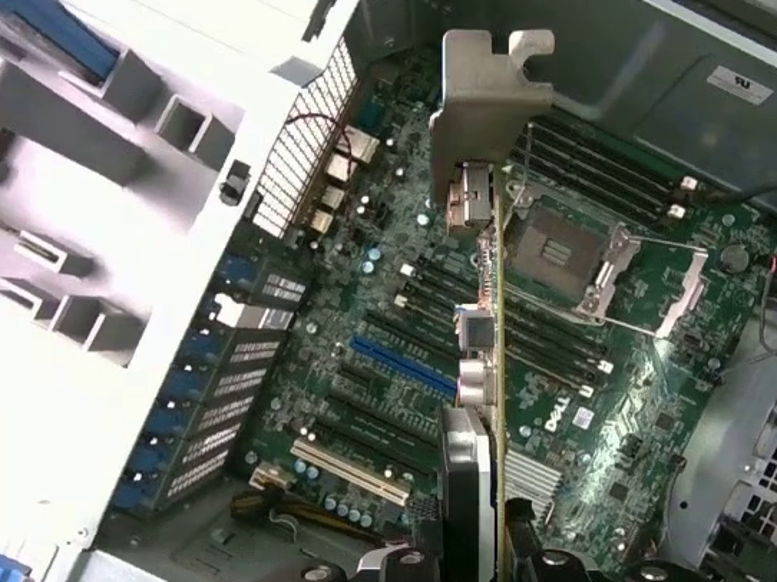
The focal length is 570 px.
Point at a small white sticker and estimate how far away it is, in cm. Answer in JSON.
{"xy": [744, 88], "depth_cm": 28.3}
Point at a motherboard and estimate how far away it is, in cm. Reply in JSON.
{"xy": [635, 278], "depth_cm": 39.2}
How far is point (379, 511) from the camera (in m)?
0.392
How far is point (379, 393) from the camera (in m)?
0.392
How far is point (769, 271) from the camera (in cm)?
37.5
